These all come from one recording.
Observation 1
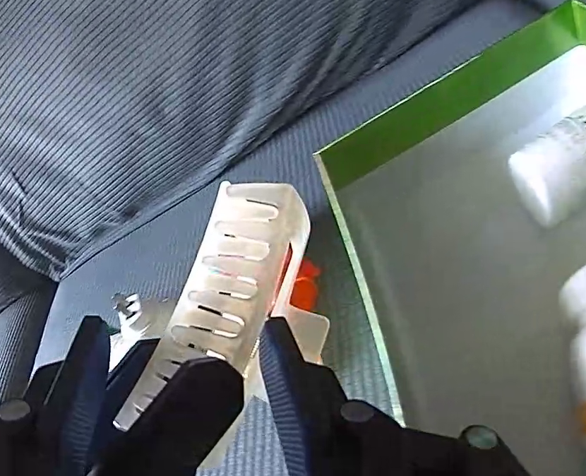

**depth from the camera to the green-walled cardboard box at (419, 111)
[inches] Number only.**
9.2

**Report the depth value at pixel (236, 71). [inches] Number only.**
14.0

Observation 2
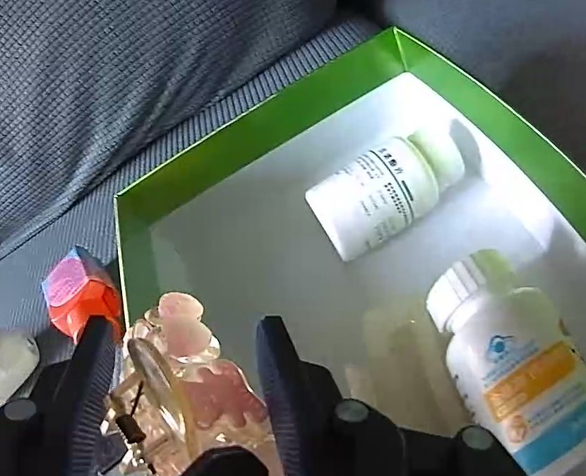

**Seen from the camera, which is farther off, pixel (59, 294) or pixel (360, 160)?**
pixel (59, 294)

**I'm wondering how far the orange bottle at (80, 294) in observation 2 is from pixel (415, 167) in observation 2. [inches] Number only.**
9.0

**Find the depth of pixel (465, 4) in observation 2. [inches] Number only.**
13.7

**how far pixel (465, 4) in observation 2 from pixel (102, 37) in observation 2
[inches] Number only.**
13.2

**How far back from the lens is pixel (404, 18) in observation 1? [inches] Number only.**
13.7

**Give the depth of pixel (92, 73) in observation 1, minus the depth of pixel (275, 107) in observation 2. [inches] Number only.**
4.2

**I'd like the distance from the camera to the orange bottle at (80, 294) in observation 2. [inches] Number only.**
10.7

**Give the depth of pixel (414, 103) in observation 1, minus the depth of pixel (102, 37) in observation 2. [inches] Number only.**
-3.2

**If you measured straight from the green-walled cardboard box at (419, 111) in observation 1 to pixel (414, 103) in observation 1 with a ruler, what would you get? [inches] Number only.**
0.3

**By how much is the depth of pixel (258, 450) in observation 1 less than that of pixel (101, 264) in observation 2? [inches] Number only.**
2.7

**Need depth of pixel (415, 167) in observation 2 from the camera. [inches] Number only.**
8.3

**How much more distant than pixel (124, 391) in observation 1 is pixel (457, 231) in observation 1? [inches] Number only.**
5.5

